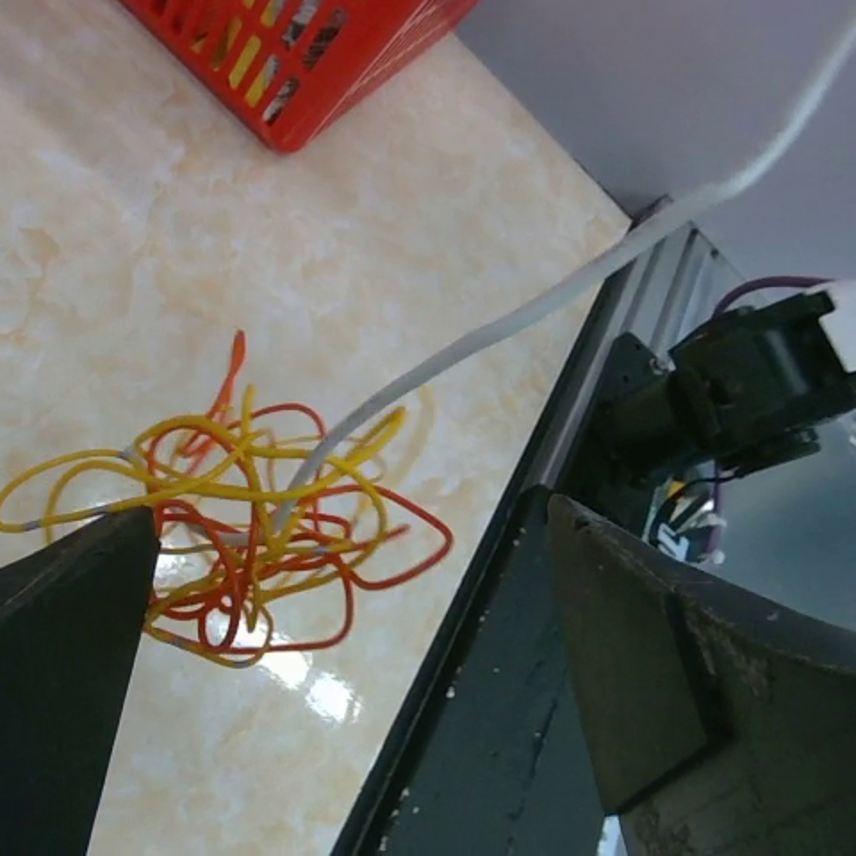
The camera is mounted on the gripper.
Does the TCP fall short of the red basket at pixel x=288, y=63 after 10 cm along its heading? (Y/N)
Answer:
Y
Could you tell me how far to the left or right the red basket at pixel x=288, y=63 is from the fingers in cm? Just the number. Count right as positive.
Answer:
-3.3
